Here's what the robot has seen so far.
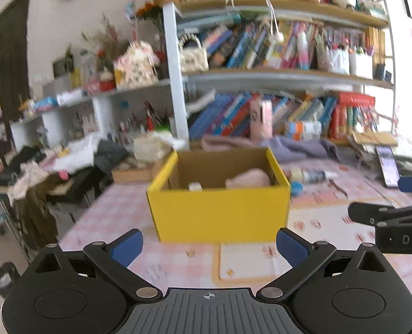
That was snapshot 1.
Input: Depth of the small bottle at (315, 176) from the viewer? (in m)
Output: 0.548 m
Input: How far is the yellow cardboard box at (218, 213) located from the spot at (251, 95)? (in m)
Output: 0.611 m
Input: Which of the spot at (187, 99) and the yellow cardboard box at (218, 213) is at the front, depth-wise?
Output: the yellow cardboard box at (218, 213)
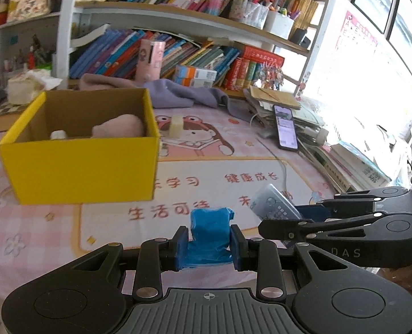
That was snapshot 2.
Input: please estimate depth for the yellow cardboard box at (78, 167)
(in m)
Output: 0.252 m
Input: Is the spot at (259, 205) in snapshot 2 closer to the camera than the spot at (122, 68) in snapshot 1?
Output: yes
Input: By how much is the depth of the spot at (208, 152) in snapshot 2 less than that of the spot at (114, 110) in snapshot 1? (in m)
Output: 0.534 m
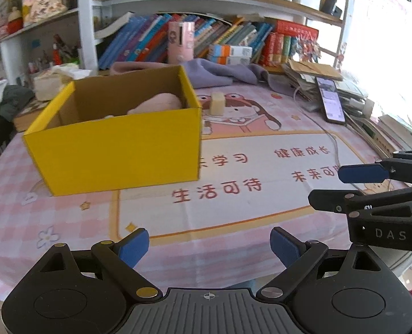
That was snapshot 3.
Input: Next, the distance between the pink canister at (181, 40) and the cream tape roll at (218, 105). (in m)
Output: 0.301 m
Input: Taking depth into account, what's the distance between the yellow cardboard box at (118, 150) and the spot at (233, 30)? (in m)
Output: 0.667 m
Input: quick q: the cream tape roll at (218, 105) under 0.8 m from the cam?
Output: yes
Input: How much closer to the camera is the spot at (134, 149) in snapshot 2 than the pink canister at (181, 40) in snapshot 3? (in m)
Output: 0.314 m
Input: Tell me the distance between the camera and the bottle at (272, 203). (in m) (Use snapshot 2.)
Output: 0.199 m
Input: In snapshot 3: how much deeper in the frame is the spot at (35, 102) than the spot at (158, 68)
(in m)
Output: 0.068 m
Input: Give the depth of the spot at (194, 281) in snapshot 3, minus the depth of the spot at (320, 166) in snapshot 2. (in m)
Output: -0.336 m
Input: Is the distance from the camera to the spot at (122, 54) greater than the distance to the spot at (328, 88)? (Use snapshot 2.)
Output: no
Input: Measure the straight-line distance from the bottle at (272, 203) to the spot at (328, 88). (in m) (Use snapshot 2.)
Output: 1.455 m
